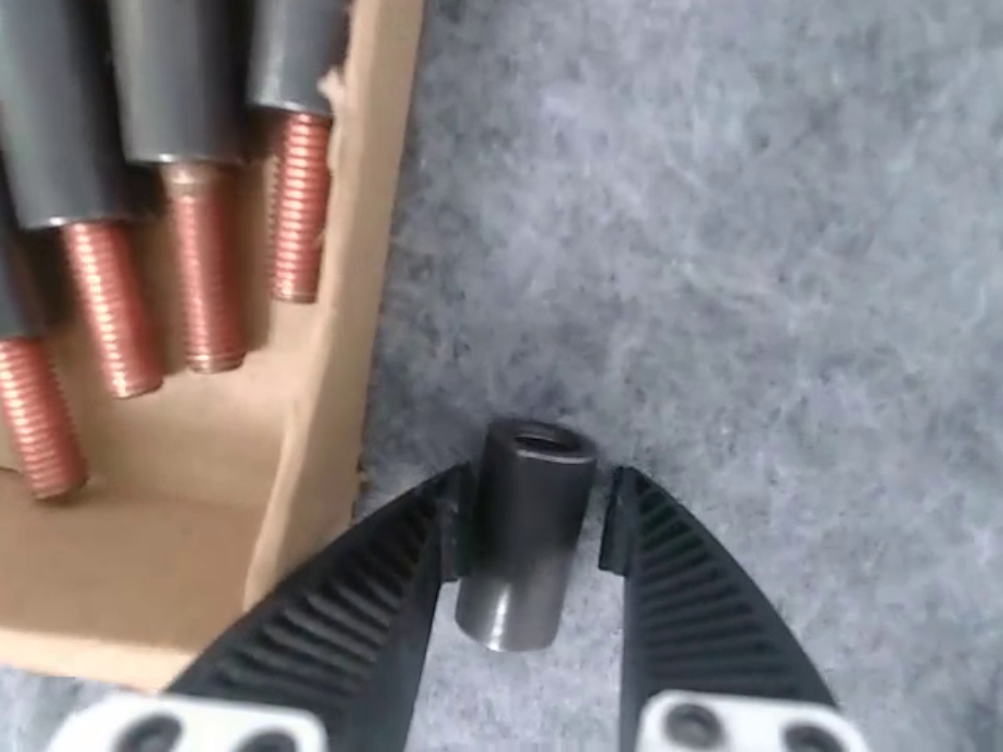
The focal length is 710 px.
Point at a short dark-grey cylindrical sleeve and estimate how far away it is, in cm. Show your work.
Pixel: (525, 549)
Edges: (498, 649), (548, 424)
Size in pixels = sqrt((548 - 498)^2 + (649 - 424)^2) = 230 px
Real size ≈ 3.9 cm
Depth = focal length * real size / size in pixels = 710 * 3.9 / 230 = 12.0 cm
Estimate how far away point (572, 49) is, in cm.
11.9
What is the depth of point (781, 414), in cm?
12.8
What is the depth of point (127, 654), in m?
0.096
